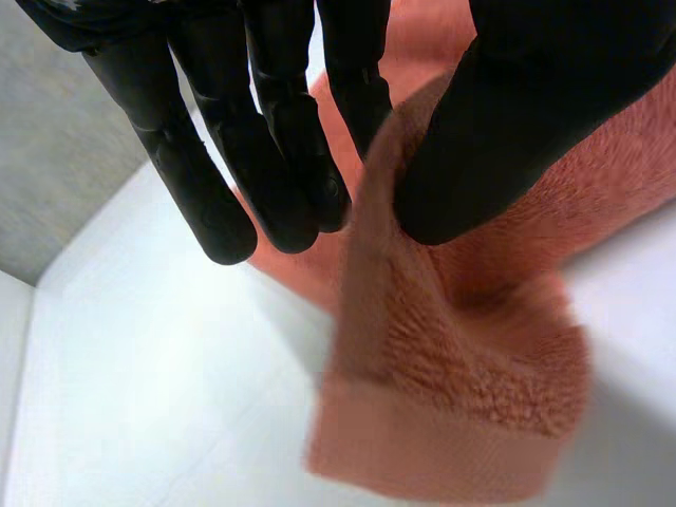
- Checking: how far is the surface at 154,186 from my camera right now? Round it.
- around 54 centimetres
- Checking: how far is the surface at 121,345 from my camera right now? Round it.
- around 34 centimetres
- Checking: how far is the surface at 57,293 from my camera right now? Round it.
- around 52 centimetres
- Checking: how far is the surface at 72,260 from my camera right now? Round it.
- around 57 centimetres
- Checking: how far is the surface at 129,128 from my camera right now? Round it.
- around 61 centimetres
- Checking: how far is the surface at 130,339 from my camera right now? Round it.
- around 34 centimetres
